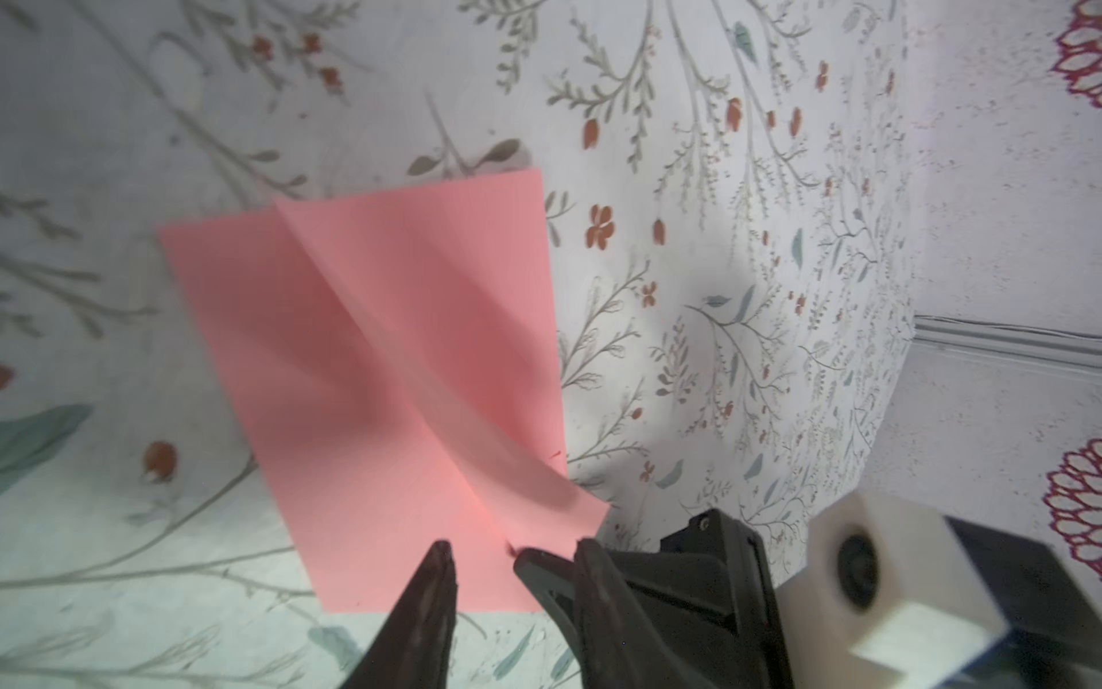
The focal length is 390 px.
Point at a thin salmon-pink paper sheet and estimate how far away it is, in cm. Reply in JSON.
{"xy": [373, 307], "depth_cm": 10.5}
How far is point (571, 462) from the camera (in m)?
0.17
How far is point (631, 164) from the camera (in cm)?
15.4
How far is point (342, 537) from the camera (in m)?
0.11
